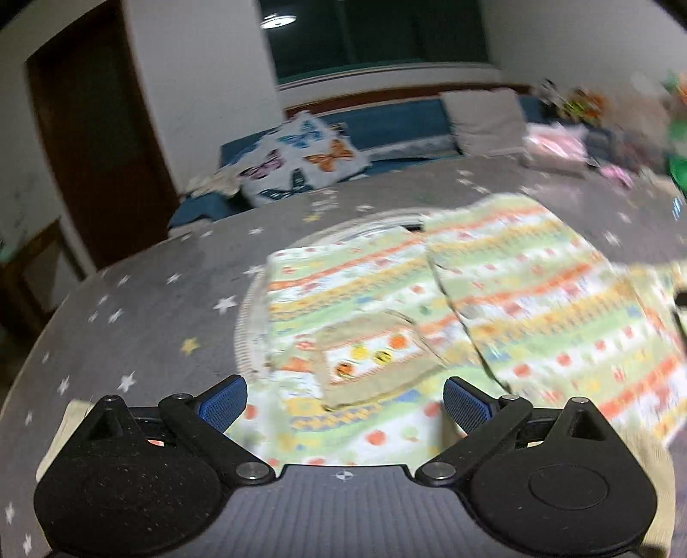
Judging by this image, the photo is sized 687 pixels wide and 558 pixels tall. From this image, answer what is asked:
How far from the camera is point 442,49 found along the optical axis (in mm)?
2135

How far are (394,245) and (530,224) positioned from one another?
160mm

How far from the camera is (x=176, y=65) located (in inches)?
51.45

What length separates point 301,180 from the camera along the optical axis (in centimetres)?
141.2

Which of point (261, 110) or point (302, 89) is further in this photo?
point (302, 89)

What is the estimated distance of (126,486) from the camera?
44mm

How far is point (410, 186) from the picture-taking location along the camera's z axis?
483mm

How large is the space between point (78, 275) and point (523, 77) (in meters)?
4.039

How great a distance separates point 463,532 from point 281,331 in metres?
0.236

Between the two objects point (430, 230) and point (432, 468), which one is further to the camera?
point (430, 230)

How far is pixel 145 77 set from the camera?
1.283 m

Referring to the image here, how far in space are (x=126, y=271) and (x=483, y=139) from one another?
1987 mm

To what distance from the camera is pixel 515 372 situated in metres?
0.170

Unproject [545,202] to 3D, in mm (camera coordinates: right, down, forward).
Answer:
(277, -138, 365)

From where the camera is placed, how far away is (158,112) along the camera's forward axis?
1448 mm

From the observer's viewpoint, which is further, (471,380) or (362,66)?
(362,66)

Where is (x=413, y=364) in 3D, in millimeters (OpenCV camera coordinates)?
(44, 41, 204)
